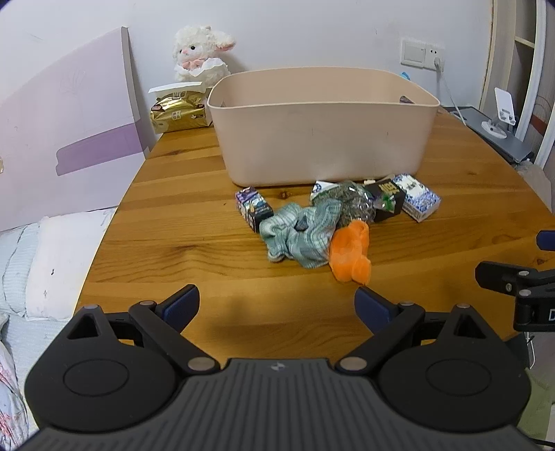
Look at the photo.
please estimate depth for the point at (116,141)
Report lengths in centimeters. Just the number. 62.2
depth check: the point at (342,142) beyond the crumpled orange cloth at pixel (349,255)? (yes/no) Yes.
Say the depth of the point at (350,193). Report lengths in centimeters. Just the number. 26.1
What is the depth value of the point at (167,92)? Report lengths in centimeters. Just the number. 47.8
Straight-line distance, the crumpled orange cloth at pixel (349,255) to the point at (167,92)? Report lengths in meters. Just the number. 0.508
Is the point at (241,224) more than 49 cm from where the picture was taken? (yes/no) No.
